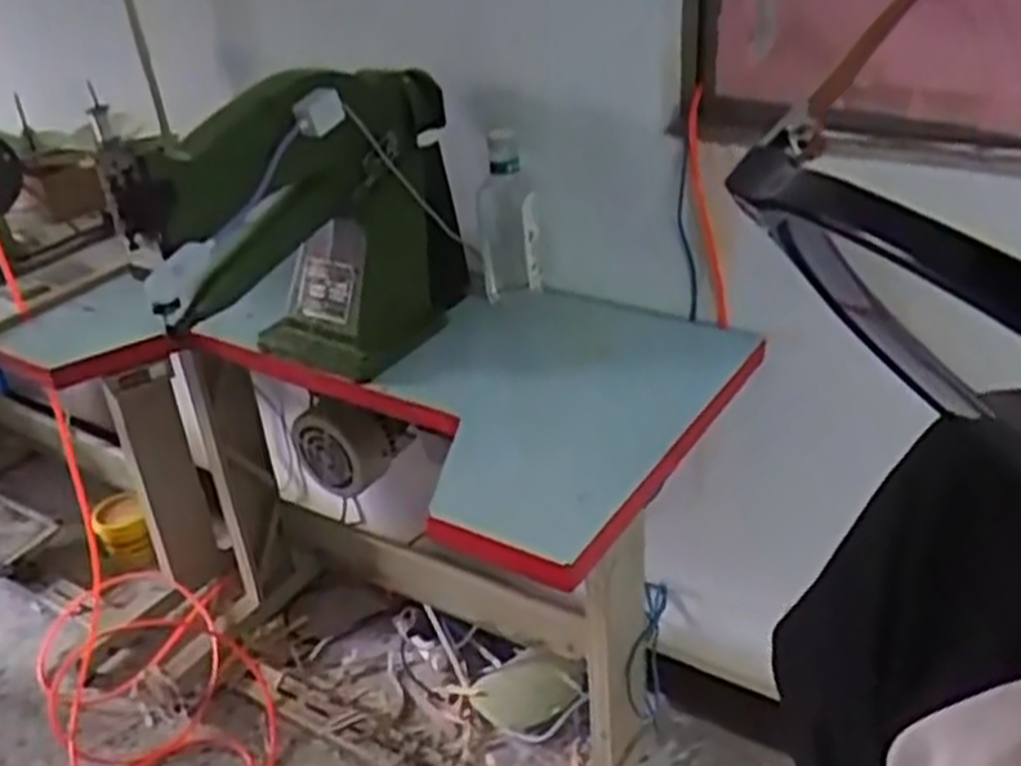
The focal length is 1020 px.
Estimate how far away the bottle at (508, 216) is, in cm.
150.5
